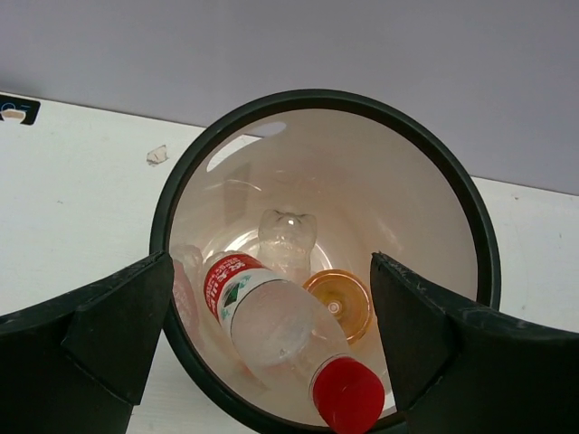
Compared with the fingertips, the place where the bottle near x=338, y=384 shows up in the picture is lower.
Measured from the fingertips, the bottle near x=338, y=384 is 5.9cm away.
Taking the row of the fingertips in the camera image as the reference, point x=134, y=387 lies below it.
